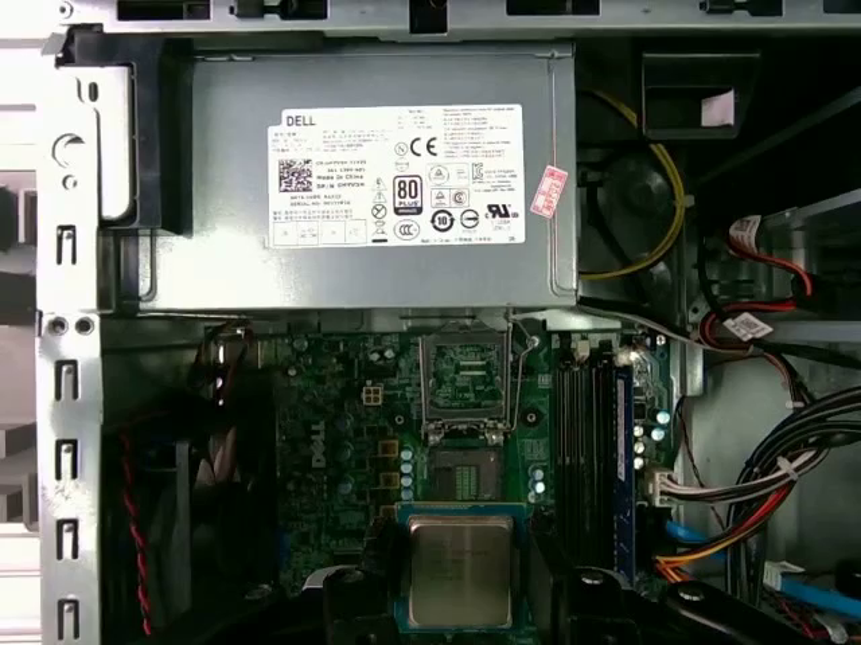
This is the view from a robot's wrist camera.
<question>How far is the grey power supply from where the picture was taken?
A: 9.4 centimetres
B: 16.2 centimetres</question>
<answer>B</answer>
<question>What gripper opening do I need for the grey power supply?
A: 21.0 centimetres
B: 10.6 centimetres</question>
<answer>B</answer>
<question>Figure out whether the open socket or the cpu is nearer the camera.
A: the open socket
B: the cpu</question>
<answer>B</answer>
